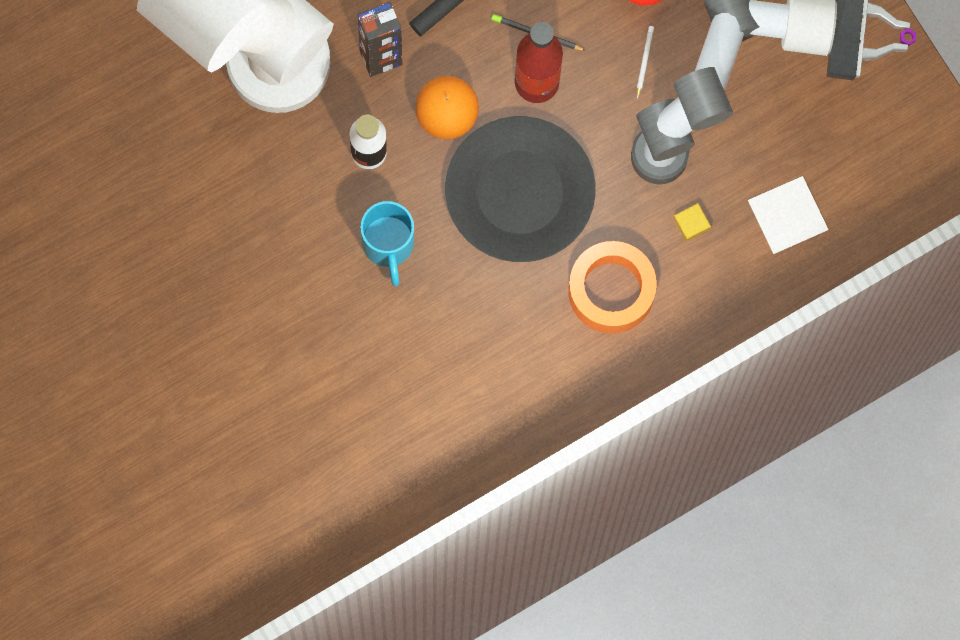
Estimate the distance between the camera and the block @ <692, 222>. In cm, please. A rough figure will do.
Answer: 524 cm
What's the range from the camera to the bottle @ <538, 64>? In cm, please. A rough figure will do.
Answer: 513 cm
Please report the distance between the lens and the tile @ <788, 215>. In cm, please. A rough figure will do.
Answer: 526 cm
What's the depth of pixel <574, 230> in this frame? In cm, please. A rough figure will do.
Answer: 523 cm
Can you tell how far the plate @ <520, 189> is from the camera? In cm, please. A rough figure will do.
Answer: 526 cm
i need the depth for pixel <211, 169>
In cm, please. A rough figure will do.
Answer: 526 cm
